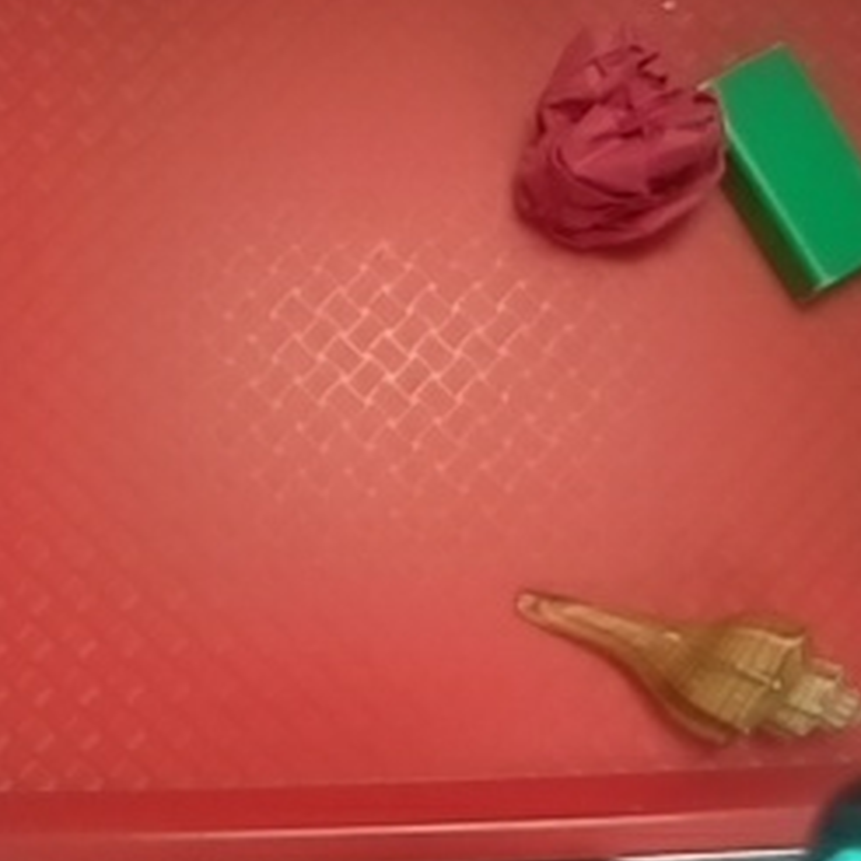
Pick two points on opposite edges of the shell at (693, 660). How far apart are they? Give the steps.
Real size ≈ 2.6 cm
Edge pixels: (686, 729), (698, 622)
Apparent size = √((698 - 686)² + (729 - 622)²) = 108 px
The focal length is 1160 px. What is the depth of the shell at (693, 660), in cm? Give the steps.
Depth = focal length · real size / apparent size = 1160 · 2.6 / 108 = 27.9 cm
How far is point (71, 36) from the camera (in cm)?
30.2
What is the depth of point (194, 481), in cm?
29.5
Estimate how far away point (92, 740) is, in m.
0.290
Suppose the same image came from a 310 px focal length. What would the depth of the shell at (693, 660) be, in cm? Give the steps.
Depth = focal length · real size / apparent size = 310 · 2.6 / 108 = 7.5 cm
